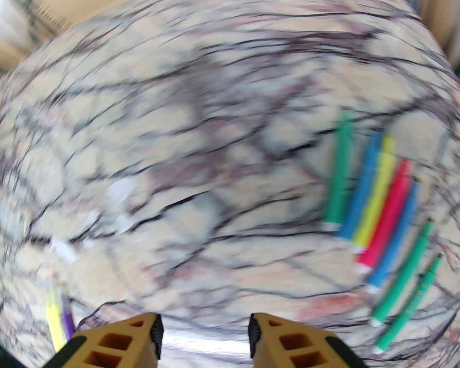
Tell me which way, left or right, the TCP should go for the blue pen @ <361, 193>. Answer: Right
If the end effector should aim straight at the green pen @ <381, 312>, what in-plane move is needed (mm)? Roughly is fine. Answer: Right 158 mm / down 87 mm
Along the direction of approach, how far does the blue pen @ <361, 193> lie ahead of the tips (mm)? Roughly is fine. Answer: Approx. 97 mm
How far ahead of the fingertips is the green pen @ <381, 312>, measured along the gripper's pointing direction (mm)? Roughly is fine. Answer: Approx. 22 mm
